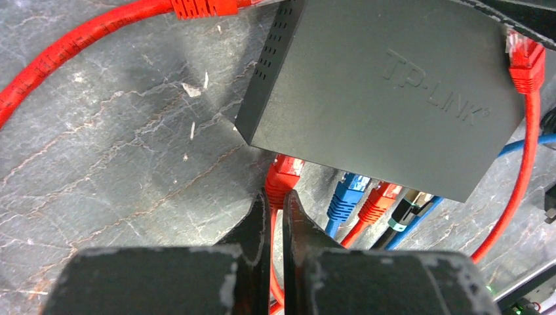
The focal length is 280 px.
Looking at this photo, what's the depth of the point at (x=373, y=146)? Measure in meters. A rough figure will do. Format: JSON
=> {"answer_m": 0.13}
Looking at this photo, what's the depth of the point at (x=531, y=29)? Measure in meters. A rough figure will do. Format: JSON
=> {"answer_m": 0.10}
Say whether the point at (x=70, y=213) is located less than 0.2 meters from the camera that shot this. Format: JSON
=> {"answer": true}
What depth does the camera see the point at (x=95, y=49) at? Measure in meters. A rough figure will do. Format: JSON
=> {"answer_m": 0.10}
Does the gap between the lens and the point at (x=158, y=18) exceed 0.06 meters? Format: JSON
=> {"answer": true}
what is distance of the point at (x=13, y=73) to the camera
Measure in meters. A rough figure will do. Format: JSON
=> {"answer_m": 0.09}
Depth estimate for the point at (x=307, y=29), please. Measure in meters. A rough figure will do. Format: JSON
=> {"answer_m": 0.10}
